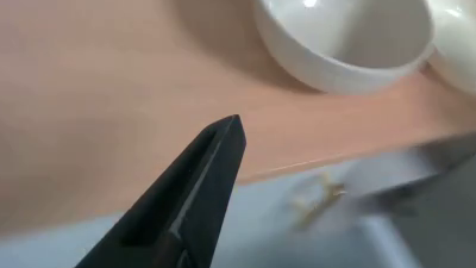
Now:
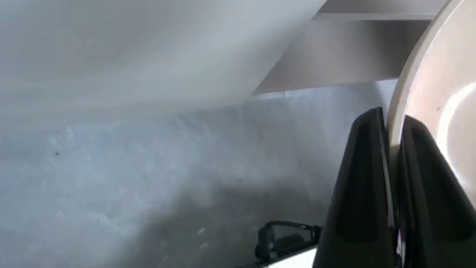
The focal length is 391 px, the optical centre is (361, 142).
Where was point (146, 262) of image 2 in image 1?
out of view
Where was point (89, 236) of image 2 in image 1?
out of view
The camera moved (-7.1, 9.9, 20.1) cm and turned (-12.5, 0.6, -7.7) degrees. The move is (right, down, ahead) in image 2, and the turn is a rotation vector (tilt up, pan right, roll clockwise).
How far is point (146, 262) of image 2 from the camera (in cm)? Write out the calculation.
Match in image 1: out of view, so can't triangulate
Depth by eye ≈ 67.2 cm
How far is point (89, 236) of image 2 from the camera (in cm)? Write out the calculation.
Match in image 1: out of view, so can't triangulate
Depth by eye ≈ 63.0 cm
